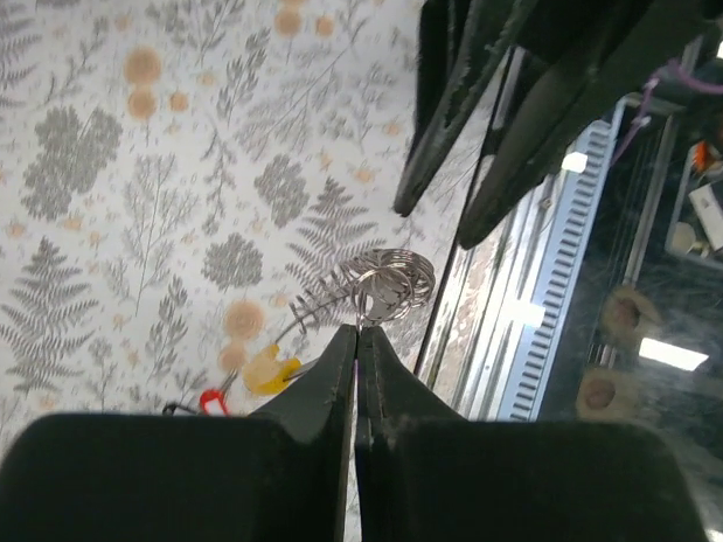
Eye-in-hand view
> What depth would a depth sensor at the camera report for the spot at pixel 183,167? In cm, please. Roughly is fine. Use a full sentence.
Measured from the camera, the spot at pixel 183,167 is 47 cm away.
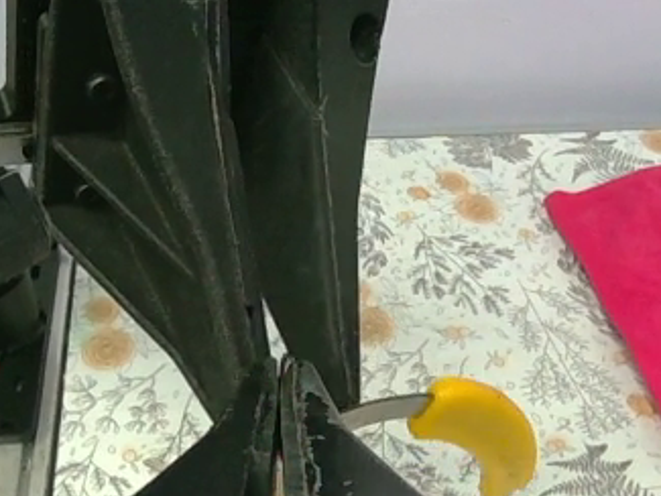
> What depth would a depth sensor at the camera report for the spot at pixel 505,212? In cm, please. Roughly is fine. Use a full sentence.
Measured from the camera, the spot at pixel 505,212 is 74 cm away.
